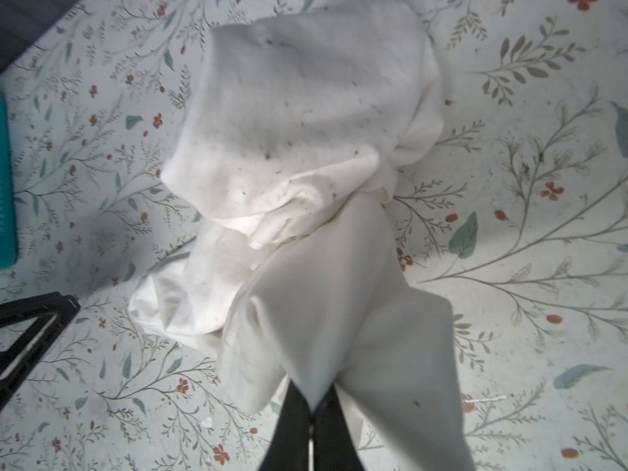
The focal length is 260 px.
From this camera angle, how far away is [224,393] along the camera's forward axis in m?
0.266

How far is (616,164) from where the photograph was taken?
0.167 m

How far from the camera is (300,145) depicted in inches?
4.95

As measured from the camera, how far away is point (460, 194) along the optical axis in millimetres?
197

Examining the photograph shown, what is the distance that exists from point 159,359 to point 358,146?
30.8 centimetres

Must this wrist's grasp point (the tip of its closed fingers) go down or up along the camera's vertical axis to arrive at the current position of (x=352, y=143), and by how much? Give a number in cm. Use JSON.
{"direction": "up", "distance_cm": 9.3}

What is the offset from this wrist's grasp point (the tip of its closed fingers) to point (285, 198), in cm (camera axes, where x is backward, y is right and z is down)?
(-3.8, -1.3, -6.6)

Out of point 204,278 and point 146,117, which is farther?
point 146,117

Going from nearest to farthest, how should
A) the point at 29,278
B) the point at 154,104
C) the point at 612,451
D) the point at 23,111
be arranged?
the point at 612,451
the point at 154,104
the point at 29,278
the point at 23,111

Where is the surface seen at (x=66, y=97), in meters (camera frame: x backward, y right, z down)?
(-0.385, -0.366, -0.192)

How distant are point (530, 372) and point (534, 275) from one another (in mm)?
61

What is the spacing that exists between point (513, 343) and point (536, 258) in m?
0.057

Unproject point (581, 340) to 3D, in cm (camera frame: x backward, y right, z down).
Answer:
(-17.0, 17.1, 6.3)

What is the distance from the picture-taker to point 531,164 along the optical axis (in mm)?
183

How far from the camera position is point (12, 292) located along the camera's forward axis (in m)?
0.415

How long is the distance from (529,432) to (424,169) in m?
0.182

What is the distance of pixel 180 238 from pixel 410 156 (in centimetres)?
24.9

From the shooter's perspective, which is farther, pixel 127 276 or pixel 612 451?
pixel 127 276

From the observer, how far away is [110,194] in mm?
341

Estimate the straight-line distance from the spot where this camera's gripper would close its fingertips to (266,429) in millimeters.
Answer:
199

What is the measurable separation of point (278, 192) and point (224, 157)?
0.098ft

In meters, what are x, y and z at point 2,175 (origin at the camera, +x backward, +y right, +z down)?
(-0.417, -0.497, -0.091)

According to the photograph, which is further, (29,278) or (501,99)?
(29,278)

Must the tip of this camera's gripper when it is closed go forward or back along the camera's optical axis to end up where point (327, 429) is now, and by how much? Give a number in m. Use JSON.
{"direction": "back", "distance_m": 0.030}

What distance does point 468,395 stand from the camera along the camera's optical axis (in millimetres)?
192

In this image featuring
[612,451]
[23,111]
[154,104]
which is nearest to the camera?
[612,451]

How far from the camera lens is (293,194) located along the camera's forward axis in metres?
0.131
